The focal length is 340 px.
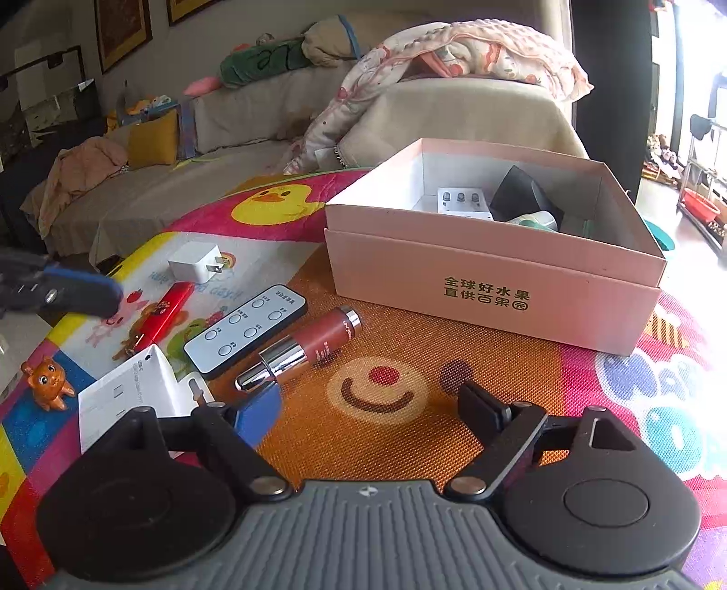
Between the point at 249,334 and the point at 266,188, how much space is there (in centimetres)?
30.5

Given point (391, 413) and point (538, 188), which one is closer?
point (391, 413)

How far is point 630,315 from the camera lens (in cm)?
14.2

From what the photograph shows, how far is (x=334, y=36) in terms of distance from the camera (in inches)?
32.29

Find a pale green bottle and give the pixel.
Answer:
(539, 222)

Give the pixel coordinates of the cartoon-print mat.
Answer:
[449,409]

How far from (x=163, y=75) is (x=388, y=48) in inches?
65.63

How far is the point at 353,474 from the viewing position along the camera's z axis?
0.133 meters

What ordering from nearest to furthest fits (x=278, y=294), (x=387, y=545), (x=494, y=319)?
(x=387, y=545) → (x=494, y=319) → (x=278, y=294)

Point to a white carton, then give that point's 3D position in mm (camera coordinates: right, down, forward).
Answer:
[125,395], at (-129, 48, 142)

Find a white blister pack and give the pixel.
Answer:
(461,202)

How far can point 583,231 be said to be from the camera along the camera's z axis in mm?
266

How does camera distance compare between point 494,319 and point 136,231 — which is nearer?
point 494,319

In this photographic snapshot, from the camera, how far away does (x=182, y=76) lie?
126.9 centimetres

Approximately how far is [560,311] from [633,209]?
101 mm

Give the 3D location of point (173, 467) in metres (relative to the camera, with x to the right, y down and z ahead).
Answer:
(-0.040, 0.033, 0.056)

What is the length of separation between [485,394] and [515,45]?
19.31 inches

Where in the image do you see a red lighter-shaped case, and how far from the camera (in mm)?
[161, 318], 217 mm

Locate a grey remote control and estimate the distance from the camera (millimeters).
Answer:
[248,329], 201 millimeters

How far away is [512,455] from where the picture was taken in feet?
0.211

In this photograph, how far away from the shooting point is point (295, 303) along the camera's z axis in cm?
21.6

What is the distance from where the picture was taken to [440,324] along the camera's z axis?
198 millimetres

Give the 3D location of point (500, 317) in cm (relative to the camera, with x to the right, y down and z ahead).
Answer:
(7.5, 0.7, 18.1)
